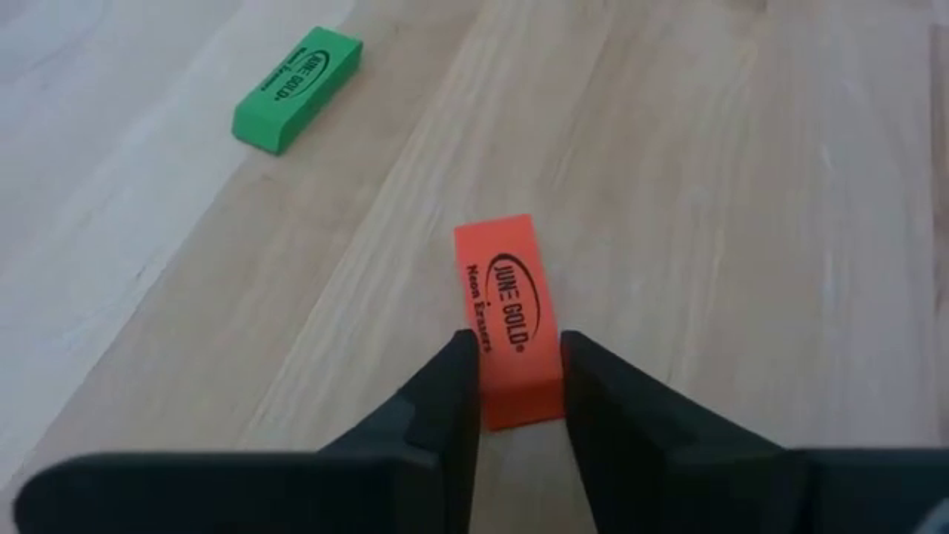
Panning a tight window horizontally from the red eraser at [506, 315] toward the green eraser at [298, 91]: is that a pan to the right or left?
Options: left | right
left
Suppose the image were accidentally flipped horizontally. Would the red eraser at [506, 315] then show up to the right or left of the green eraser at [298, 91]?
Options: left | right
left
